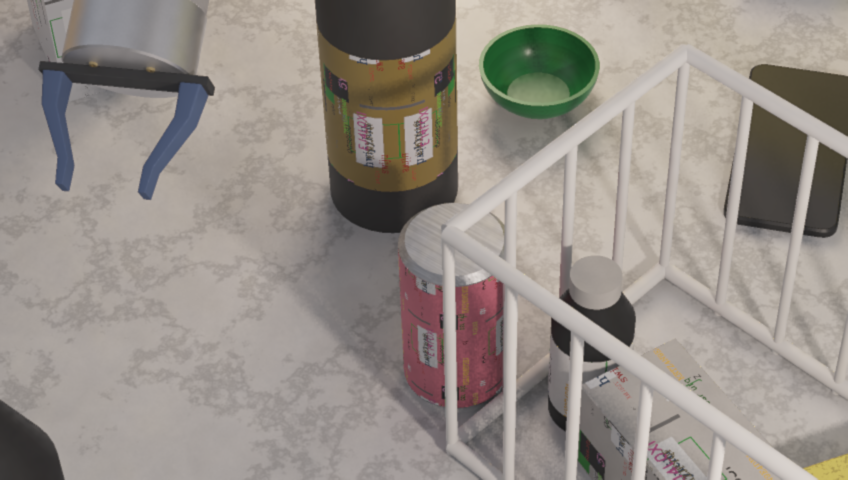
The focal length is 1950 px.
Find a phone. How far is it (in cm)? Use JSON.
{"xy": [787, 150], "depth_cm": 134.1}
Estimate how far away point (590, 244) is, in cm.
129.6
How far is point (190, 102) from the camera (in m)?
1.090
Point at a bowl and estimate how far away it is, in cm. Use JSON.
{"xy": [539, 70], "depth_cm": 140.7}
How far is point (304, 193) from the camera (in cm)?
133.5
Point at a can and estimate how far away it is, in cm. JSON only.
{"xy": [470, 310], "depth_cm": 113.4}
